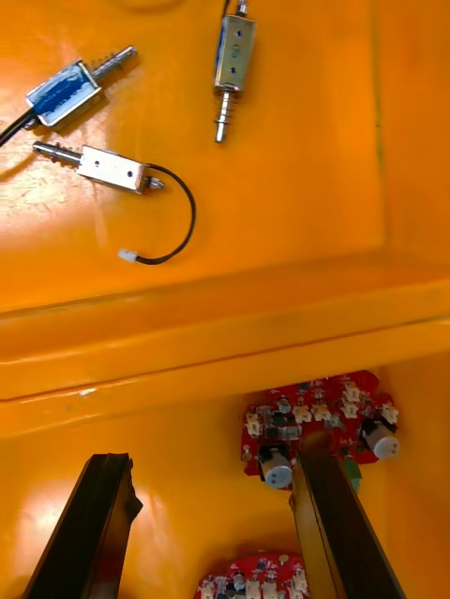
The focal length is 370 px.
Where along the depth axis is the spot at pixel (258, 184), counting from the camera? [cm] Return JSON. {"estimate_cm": 19.2}
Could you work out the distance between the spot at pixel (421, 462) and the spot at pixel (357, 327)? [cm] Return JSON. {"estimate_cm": 11.6}
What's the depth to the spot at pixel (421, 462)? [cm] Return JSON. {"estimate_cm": 20.2}
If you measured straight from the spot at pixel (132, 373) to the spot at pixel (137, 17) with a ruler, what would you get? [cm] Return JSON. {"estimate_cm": 16.1}
